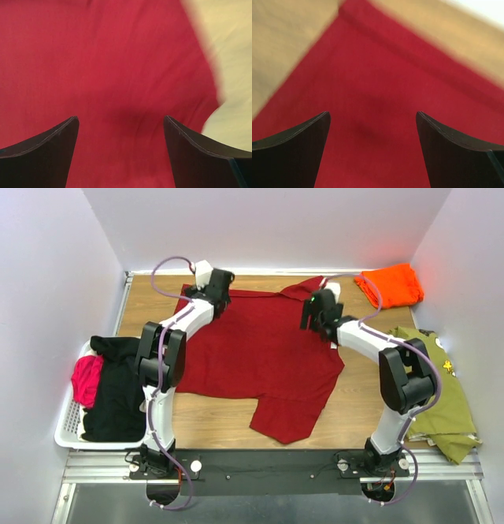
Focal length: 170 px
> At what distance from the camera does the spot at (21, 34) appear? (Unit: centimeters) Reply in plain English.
22 cm, roughly.
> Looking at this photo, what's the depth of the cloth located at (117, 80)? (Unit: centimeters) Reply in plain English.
I'd estimate 21 cm.
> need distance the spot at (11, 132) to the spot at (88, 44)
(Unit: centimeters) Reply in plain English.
The distance is about 15 cm.
